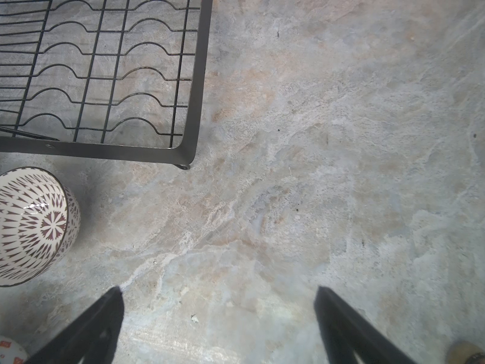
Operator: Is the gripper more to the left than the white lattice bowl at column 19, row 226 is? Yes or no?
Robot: no
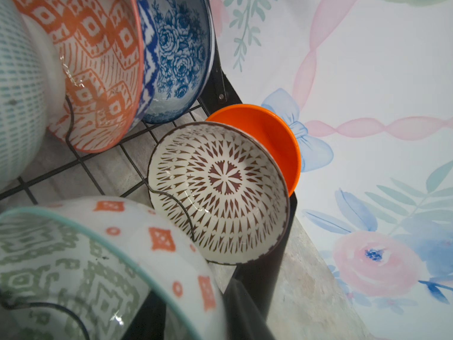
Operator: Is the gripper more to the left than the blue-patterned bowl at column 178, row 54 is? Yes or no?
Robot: no
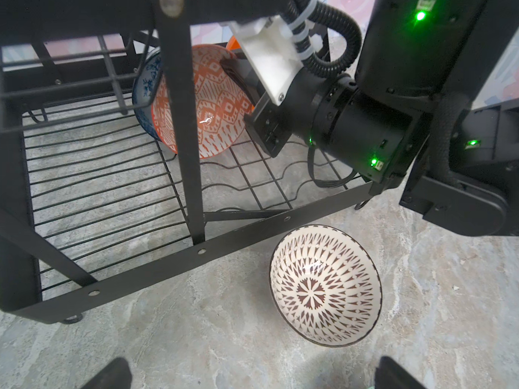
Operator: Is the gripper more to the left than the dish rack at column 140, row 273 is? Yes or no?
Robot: no
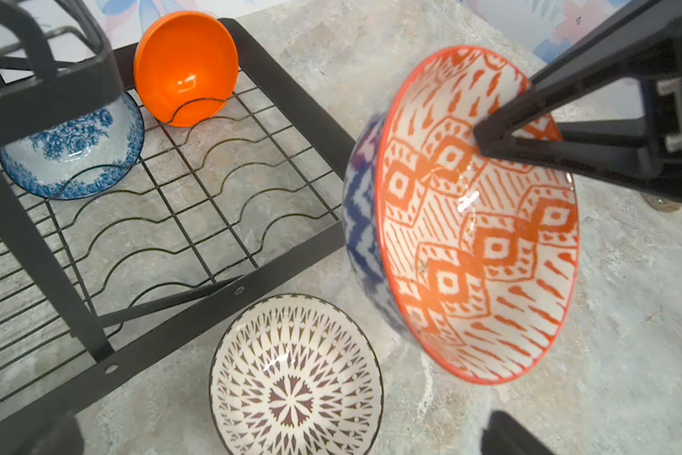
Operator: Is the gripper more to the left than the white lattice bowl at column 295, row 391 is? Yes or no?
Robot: yes
